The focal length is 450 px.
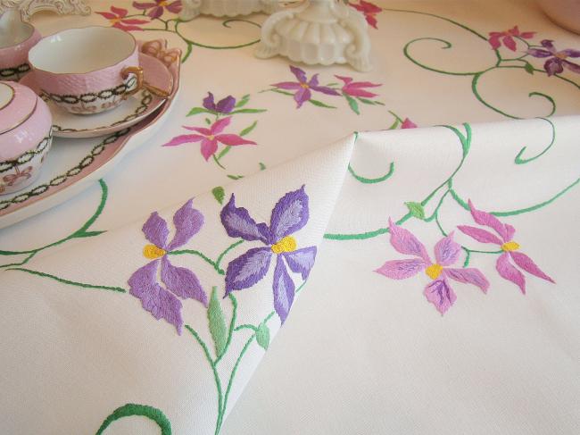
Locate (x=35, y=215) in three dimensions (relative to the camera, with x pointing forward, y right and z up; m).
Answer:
(0.34, -0.19, 0.00)

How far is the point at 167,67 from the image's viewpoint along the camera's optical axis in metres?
0.48

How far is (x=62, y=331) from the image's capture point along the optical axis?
0.26 m

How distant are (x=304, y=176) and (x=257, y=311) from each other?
0.34 feet

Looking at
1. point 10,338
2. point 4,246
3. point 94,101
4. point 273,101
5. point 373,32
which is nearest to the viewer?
point 10,338

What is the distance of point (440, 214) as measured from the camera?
371mm

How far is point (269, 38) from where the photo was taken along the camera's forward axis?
542 millimetres

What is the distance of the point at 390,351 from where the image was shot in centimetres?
29

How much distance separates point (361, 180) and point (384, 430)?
0.18m

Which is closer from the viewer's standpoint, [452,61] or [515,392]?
[515,392]

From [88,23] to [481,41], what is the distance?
53 cm

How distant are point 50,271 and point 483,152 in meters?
0.33

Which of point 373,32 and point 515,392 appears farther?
point 373,32

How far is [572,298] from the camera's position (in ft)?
1.06

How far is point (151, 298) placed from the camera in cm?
27

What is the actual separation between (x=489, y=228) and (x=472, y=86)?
0.69 ft

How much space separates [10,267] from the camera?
30 centimetres

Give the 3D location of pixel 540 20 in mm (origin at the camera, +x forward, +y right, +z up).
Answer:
(653, 363, 285)

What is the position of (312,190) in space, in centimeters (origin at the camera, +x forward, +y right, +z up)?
(32, 2, 2)

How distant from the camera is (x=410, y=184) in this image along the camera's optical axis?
1.20 ft

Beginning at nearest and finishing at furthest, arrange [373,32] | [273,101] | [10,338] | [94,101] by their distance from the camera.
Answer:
[10,338] < [94,101] < [273,101] < [373,32]

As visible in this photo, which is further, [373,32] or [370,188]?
[373,32]

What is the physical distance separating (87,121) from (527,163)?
39 cm
